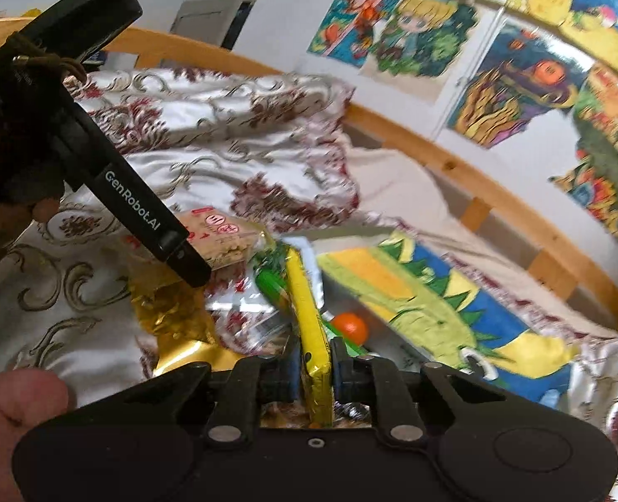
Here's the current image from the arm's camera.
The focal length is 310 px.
[INFO] depth order pixel <152, 132> vs pixel <350, 195> - farther: Pixel <350, 195>.
[INFO] pixel <338, 215> depth value: 0.465 m.
[INFO] pixel <501, 361> camera depth: 0.307 m.
[INFO] pixel <503, 180> z-depth: 0.606 m.
[INFO] closer one (pixel <144, 393>, pixel <323, 356>): Pixel <144, 393>.
